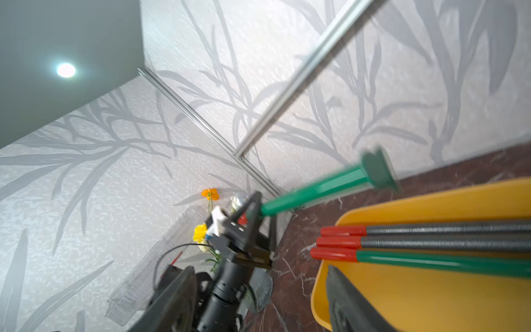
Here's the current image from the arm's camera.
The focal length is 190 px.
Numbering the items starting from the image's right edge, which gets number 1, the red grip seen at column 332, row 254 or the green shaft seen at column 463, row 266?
the green shaft
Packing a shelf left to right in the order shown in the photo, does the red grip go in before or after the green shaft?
before
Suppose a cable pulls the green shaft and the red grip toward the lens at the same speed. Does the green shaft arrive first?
yes
